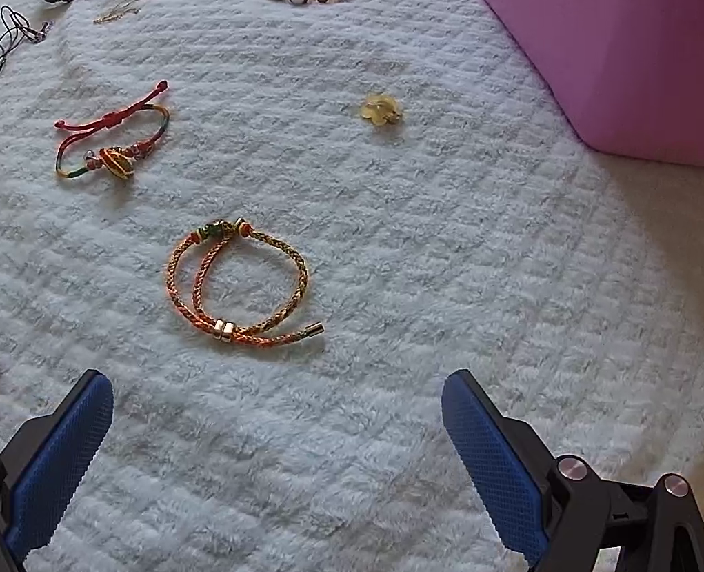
- What distance is point <272, 123> from the camera at (meters)? Tell me briefly.
- 0.204 meters, roughly.
- In this picture, how far from the camera is point <157, 76> (meters)? Tell me briefly.
- Looks like 0.225 meters.
- which of point <154, 423> and point <61, 12> does the camera see from farther away
Tell me briefly.
- Point <61, 12>, I'd say.
- Where along the depth axis is point <491, 553>, counting from the camera (meters)? Answer in a sentence.
- That's 0.122 meters.
- How far back from the lens is point <218, 408> (meters)? Answer in a sentence.
- That's 0.142 meters.
- how far is point <554, 497> from point <61, 12> in real life
[meters] Tell me briefly.
- Estimated: 0.513 meters.
- Can you tell how far point <554, 497> is from the camera (meters)? Tell me briefly.
- 0.072 meters, roughly.
